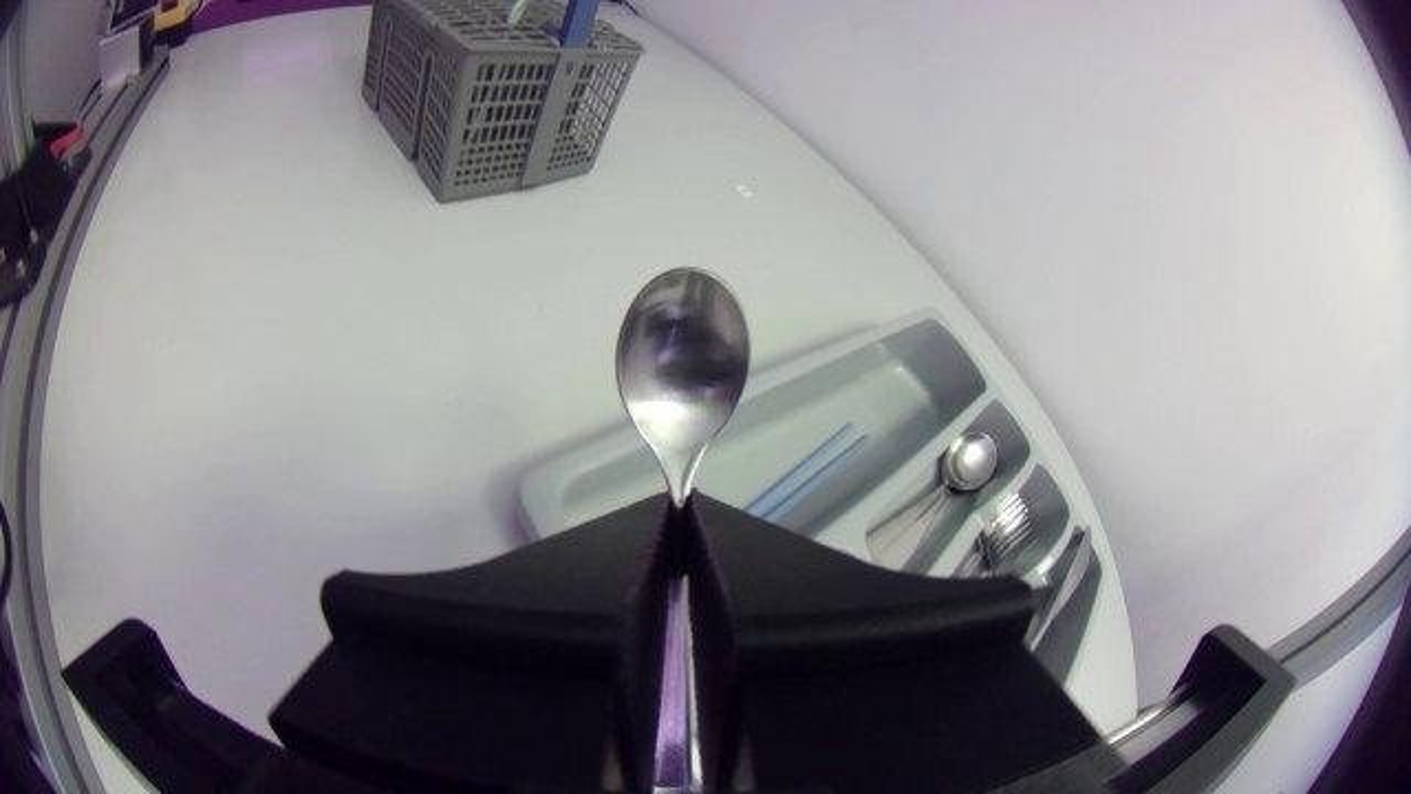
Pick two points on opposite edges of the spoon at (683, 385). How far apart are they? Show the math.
Real size ≈ 2.7 cm
Opposite edges: (618, 351), (733, 412)
Size in the image = √((733 − 618)² + (412 − 351)²) = 130 px
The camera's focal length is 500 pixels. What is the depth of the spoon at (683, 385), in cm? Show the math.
Distance = focal length × real size / size in the image = 500 × 2.7 / 130 = 10.4 cm
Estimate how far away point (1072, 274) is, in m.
0.476
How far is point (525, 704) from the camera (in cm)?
3.6
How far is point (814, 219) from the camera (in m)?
0.524
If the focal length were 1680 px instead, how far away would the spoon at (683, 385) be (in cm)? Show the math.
Distance = focal length × real size / size in the image = 1680 × 2.7 / 130 = 34.9 cm
